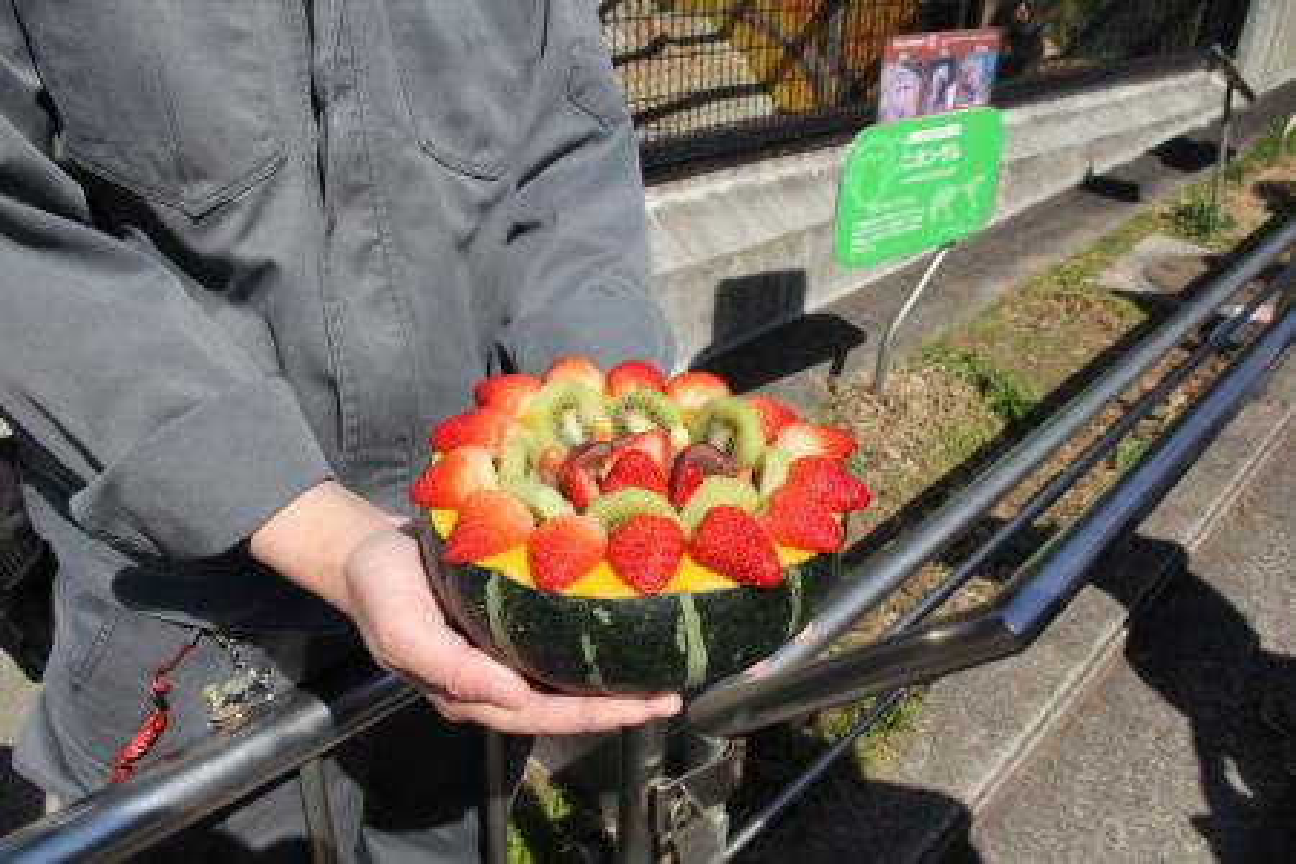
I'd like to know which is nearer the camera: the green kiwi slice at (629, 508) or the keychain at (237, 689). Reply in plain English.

The green kiwi slice is closer.

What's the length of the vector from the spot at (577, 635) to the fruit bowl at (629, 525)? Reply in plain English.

My estimate is 0.063 m.

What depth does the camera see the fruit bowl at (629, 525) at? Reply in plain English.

I'd say 0.768 m.

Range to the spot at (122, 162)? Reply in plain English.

Roughly 0.854 m from the viewpoint.

